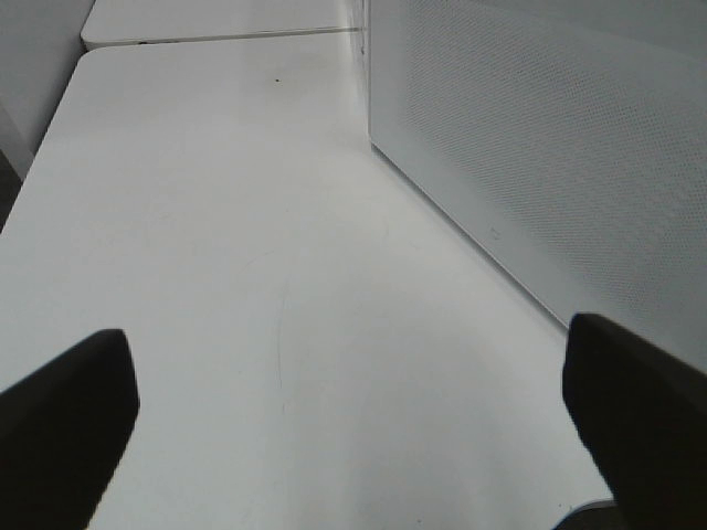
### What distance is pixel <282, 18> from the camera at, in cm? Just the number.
74.3

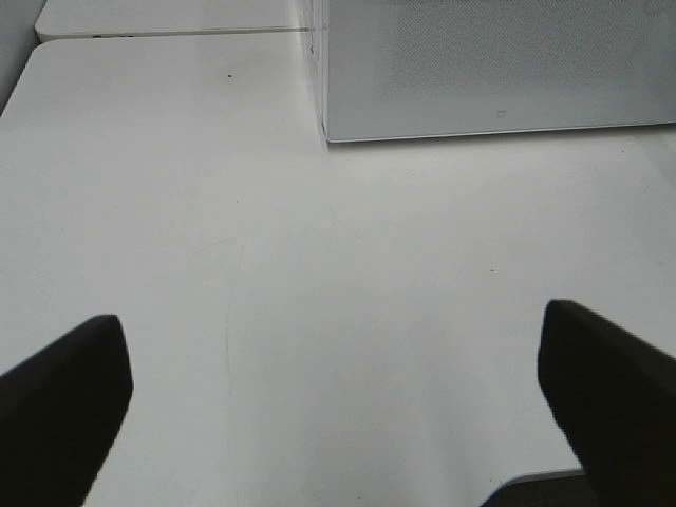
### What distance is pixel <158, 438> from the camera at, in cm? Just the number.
36.0

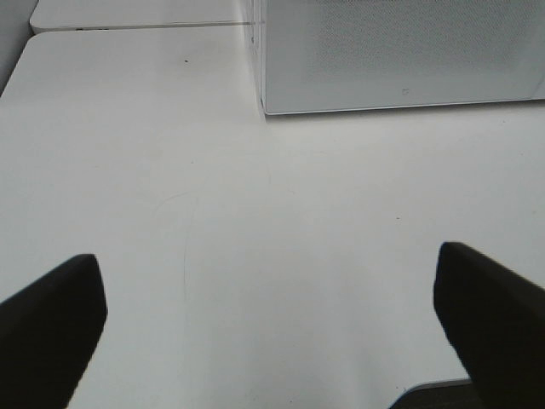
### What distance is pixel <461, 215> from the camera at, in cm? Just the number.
46.0

